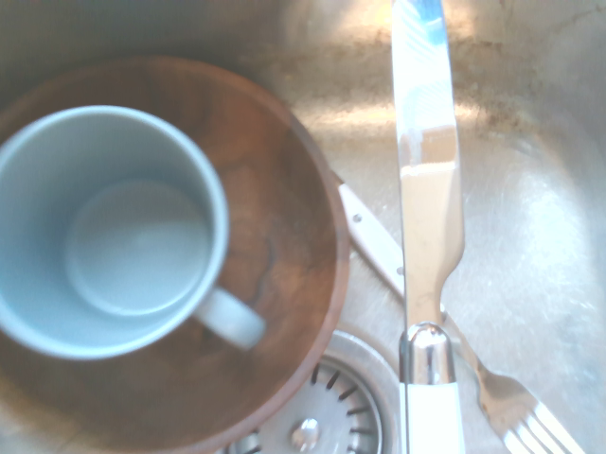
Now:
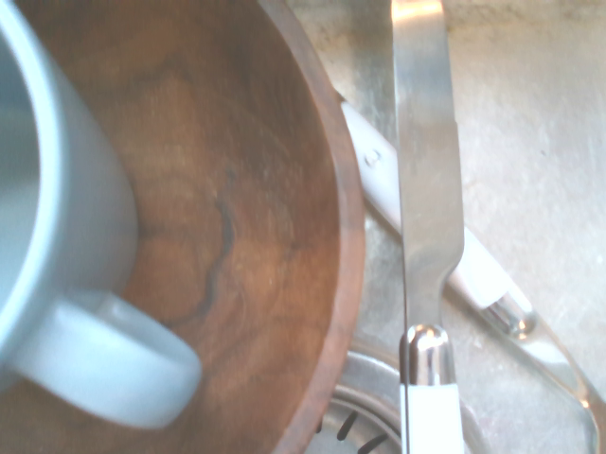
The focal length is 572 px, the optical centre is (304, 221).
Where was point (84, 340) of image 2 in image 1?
[227, 302]
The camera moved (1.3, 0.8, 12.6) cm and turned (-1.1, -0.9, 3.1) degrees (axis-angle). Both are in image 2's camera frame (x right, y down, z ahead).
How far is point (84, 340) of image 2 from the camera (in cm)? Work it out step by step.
Match in image 1: (227, 302)
Lens distortion: small
With the camera's turn undone = (227, 302) rotated by (1.1, 0.9, -3.1) degrees = (240, 294)
Parallax in x = 240 - 84 = 156 px
Pixels from centre = 240 - 304 = -64 px
Depth = (focal length * move right - pixels from centre * move ahead) / parallax = (572 * 1.3 - (-64) * 12.6) / 156 = (743.6 - (-806.4)) / 156 = 1550 / 156 = 9.9 cm
